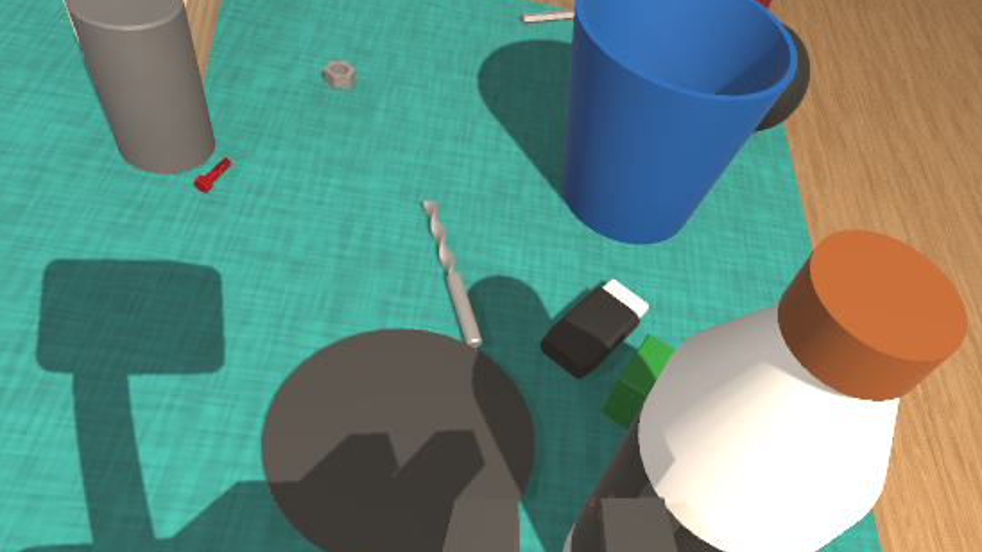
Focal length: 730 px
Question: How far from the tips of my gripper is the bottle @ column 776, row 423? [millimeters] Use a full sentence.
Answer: The separation between the fingertips and the bottle @ column 776, row 423 measures 50mm.

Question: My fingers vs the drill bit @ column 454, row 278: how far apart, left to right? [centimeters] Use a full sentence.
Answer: Taken left-right from the claw, the drill bit @ column 454, row 278 is located 4.3cm to the left.

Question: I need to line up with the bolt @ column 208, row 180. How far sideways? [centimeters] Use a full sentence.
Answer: The left-right offset of the bolt @ column 208, row 180 with respect to the end effector is 14.5cm to the left.

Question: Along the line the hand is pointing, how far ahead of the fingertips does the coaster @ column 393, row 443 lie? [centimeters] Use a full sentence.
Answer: The axial distance from the jaws to the coaster @ column 393, row 443 is 9.6cm.

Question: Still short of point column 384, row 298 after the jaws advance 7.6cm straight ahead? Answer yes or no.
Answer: yes

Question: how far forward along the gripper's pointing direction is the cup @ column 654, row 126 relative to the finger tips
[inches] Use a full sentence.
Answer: The approach depth from the fingertips to the cup @ column 654, row 126 is about 6.2in.

